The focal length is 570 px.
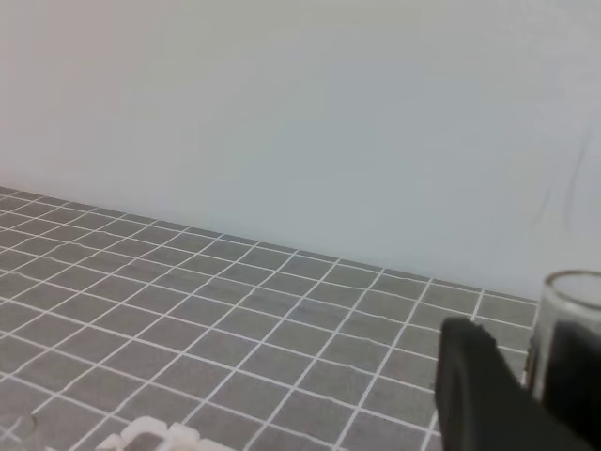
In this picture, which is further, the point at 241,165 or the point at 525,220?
the point at 241,165

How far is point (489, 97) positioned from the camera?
476 mm

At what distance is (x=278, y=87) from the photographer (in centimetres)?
56.1

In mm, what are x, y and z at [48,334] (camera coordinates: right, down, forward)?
(-197, 77, 470)

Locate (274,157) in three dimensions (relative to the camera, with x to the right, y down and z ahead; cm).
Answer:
(-1.6, -8.7, 59.7)

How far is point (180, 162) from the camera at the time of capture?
25.87 inches

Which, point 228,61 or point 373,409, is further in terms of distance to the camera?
point 228,61

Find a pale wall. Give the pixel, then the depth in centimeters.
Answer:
[283,114], 57.0 centimeters

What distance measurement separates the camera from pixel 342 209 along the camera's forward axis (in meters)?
0.585

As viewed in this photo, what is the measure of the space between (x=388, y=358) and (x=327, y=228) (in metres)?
0.195

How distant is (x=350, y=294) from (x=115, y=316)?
0.212m

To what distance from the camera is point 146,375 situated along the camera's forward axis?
1.379 ft

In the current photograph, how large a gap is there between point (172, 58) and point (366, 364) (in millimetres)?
379

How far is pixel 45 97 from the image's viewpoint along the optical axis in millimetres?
713

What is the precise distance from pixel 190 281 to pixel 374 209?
0.195m

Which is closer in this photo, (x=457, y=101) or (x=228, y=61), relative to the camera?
(x=457, y=101)

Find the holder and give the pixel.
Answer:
[154, 436]

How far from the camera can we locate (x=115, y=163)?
705mm

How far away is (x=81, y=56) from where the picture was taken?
26.03 inches
